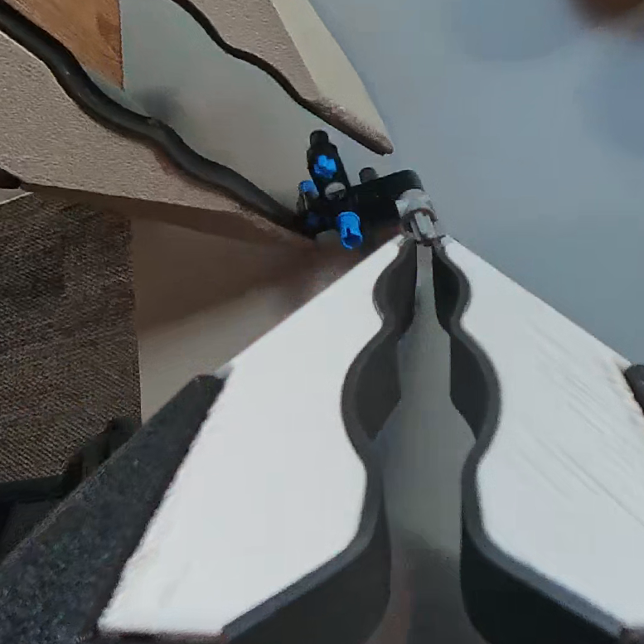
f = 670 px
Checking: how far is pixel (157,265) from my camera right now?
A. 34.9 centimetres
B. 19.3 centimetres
B
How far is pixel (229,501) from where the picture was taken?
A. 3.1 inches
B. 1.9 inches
A
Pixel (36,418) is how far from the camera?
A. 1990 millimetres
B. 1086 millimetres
B
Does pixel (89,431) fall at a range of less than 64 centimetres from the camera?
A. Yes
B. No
B
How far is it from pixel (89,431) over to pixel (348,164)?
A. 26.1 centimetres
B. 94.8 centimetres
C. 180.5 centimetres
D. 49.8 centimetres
B
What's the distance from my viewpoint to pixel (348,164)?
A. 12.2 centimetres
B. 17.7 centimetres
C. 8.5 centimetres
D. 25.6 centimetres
B
